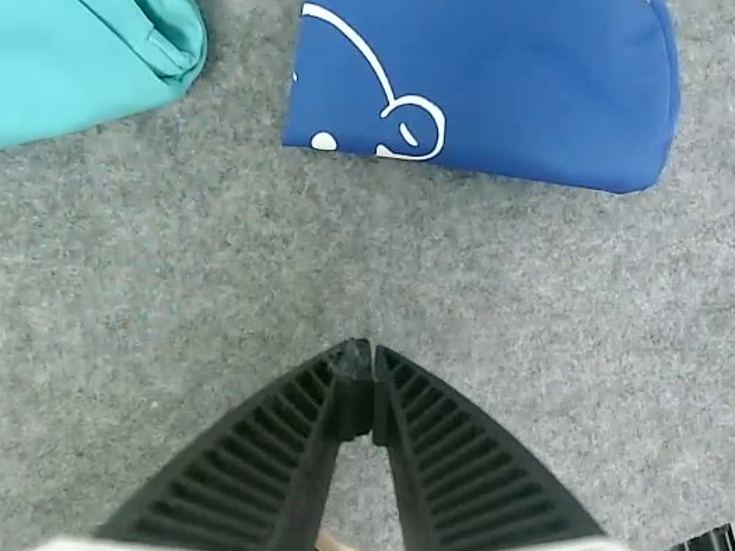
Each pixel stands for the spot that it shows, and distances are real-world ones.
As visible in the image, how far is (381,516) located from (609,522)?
0.107 meters

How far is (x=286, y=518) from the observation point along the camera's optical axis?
88 mm

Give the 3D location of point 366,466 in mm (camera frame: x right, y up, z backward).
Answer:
(0, -81, -272)

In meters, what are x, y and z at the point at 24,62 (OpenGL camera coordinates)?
(-0.121, 0.075, -0.230)

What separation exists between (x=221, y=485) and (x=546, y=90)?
0.671 ft

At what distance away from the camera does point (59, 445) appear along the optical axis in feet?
0.840

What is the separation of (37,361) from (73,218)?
5.6cm

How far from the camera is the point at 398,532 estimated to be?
10.84 inches

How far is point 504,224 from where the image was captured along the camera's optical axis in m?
0.273

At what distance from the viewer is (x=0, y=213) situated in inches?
9.78

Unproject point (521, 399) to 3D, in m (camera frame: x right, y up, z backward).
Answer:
(0.069, -0.055, -0.279)

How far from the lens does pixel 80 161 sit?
0.822ft

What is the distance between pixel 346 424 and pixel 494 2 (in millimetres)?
190

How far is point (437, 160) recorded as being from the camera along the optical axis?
24.9 cm

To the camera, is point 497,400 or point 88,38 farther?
point 497,400

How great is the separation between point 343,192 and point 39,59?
118mm

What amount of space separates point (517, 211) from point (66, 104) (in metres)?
0.181

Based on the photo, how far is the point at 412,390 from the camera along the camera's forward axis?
0.391 ft

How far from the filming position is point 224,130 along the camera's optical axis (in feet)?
0.840

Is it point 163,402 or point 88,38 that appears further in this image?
point 163,402

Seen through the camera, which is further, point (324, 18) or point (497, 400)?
point (497, 400)
